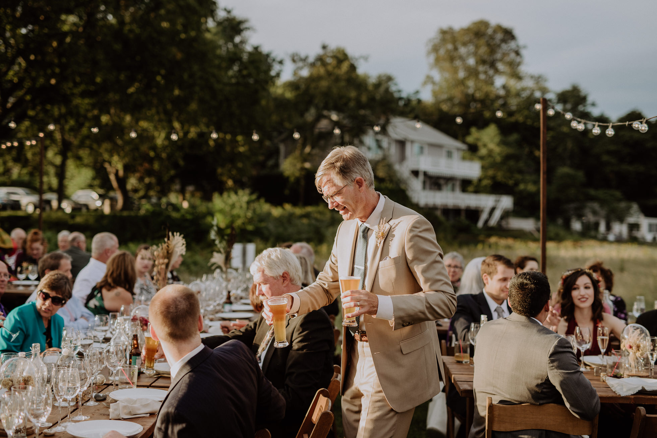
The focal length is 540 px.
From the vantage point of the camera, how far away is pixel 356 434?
2.78 metres

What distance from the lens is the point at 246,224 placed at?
61.0 ft

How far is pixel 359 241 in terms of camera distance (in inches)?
110

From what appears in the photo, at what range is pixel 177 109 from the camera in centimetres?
1855

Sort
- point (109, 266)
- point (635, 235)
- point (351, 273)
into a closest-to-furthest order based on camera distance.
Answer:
1. point (351, 273)
2. point (109, 266)
3. point (635, 235)

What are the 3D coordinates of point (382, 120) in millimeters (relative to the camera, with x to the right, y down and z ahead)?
(2992, -5508, 29766)

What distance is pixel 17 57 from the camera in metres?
15.6

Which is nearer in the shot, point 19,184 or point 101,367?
point 101,367

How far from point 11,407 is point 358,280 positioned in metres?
1.45

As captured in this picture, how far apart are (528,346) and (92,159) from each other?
22.9 metres

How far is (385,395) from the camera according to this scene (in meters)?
2.53

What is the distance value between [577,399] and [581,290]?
78.6 inches

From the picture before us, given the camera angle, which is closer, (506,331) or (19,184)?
(506,331)

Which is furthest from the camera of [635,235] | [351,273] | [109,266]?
[635,235]

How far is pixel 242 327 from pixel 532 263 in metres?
3.19

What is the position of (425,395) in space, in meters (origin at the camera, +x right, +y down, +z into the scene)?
(0.47, 0.86, 2.60)

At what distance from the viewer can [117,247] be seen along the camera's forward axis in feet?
22.9

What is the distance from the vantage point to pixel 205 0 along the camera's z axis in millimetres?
18875

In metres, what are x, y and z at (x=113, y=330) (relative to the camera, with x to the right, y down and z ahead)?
(-1.58, 0.81, 3.92)

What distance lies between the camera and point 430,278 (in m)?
2.46

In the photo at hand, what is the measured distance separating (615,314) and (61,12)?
619 inches

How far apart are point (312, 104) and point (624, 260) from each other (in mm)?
17271

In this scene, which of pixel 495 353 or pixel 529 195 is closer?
pixel 495 353
